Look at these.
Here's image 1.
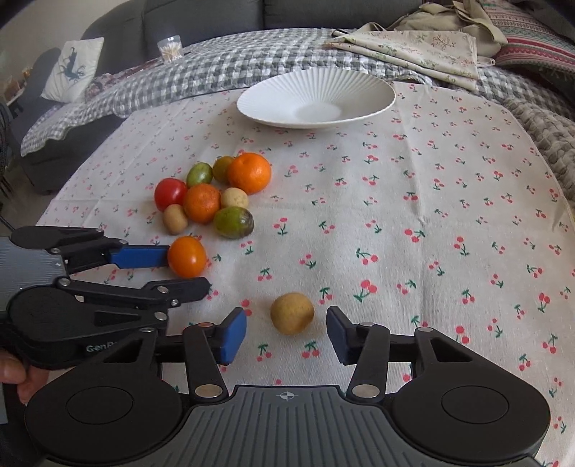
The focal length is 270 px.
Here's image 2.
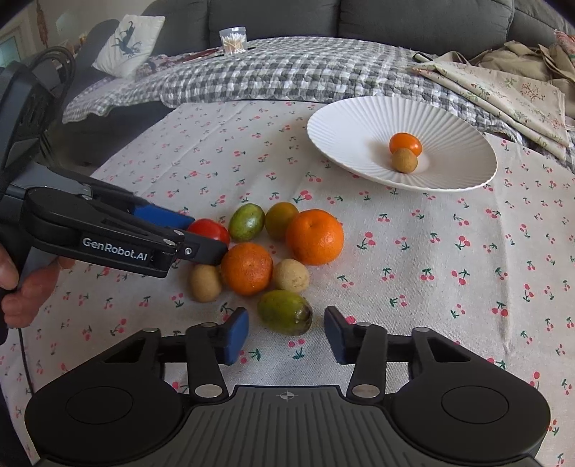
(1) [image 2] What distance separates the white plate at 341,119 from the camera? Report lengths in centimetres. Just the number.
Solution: 29.8
